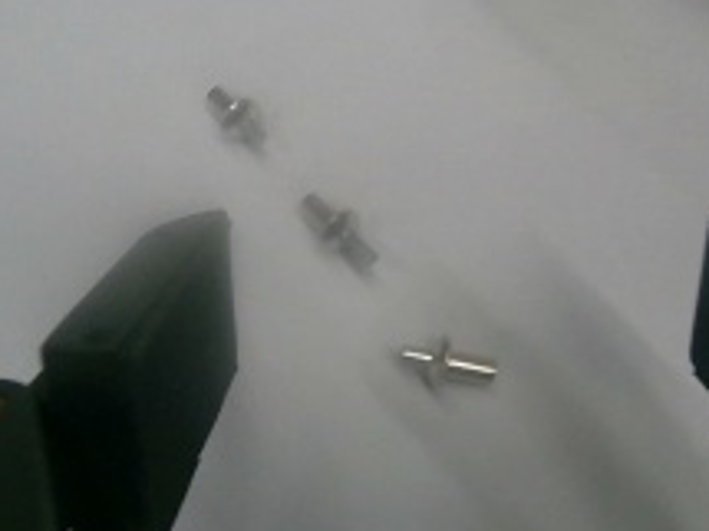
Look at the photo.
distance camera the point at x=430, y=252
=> Around 13.6 cm
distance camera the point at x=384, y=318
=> Around 13.4 cm
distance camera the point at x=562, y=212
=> Around 13.4 cm
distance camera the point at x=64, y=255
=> Around 14.6 cm
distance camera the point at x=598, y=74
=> Around 14.1 cm
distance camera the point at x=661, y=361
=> Around 12.5 cm
